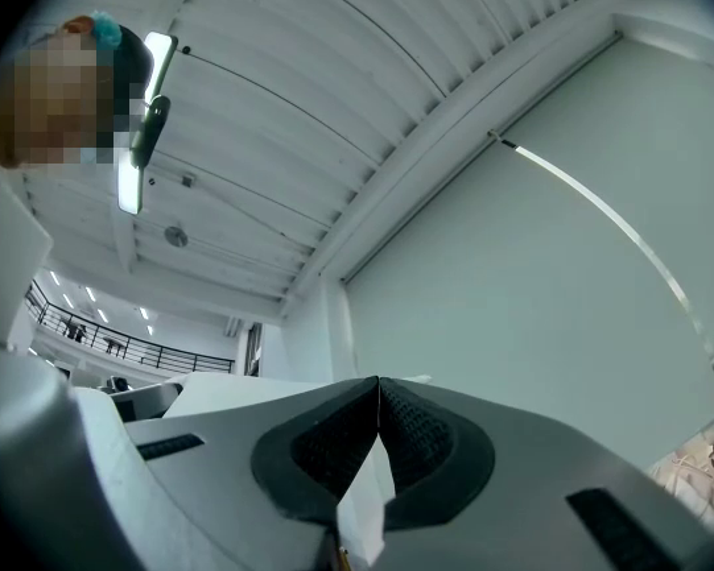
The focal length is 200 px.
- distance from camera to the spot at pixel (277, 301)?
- roughly 102.8 in
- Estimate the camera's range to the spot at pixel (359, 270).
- roughly 70.8 in
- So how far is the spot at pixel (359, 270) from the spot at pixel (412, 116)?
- roughly 51.7 in
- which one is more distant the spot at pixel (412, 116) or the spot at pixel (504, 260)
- the spot at pixel (412, 116)
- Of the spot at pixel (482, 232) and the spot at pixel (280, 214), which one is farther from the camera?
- the spot at pixel (280, 214)
